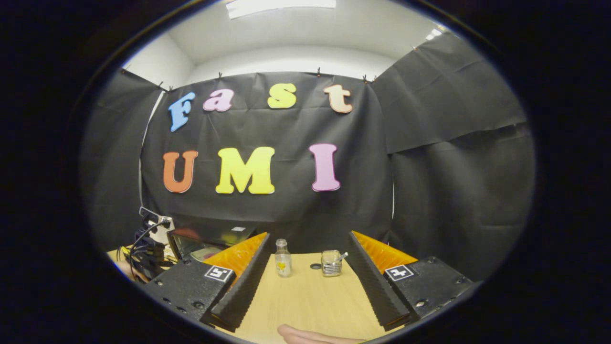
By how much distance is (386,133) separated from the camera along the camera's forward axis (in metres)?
0.890

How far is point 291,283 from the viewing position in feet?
1.400

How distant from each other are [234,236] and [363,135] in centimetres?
94.6

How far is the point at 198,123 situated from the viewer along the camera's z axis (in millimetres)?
776

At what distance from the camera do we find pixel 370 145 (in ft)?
2.924

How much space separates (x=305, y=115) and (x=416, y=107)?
687mm

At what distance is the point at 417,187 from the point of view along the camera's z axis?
25.40 inches

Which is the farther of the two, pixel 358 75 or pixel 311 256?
pixel 358 75

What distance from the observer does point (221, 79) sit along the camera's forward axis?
2.737ft

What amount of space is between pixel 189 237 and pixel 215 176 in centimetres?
46.0

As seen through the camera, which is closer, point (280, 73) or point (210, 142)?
point (210, 142)

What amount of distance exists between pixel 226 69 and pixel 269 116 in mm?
754

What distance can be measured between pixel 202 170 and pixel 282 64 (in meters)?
1.158

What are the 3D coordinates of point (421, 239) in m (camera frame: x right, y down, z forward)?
(0.598, 0.380, 0.555)

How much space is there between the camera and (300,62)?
3.284 feet

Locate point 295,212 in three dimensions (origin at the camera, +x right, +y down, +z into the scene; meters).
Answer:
(-0.062, 0.233, 0.811)

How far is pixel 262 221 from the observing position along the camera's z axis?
786mm

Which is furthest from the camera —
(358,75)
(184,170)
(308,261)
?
(358,75)

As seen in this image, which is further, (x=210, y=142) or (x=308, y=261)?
(x=210, y=142)

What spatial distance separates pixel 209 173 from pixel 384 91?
53.28 inches

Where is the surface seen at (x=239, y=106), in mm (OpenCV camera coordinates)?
(-449, -517, 856)

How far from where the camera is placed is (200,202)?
74.0 cm

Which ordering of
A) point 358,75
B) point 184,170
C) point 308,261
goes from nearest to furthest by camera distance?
1. point 308,261
2. point 184,170
3. point 358,75
